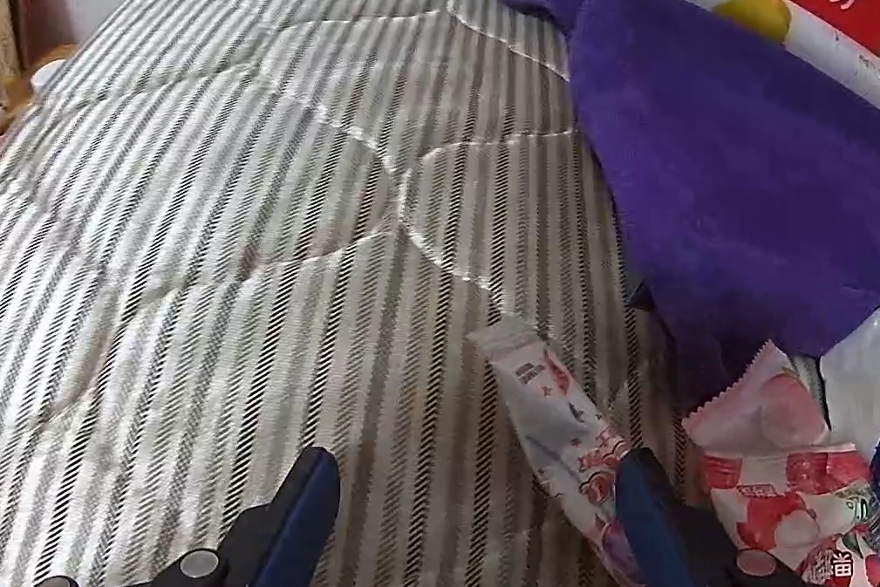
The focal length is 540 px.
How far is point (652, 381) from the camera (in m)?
0.17
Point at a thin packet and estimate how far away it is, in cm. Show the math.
Pixel: (573, 447)
Endpoints: (536, 476), (608, 421)
Span in the image = √((608 − 536)² + (476 − 421)²) = 91 px
True span ≈ 2.4 cm
Depth = focal length × true span ÷ span in the image = 540 × 2.4 ÷ 91 = 14.2 cm
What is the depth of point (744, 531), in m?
0.11
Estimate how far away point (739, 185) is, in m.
0.23
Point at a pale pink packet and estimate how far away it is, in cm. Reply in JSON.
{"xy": [767, 412], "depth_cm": 14.2}
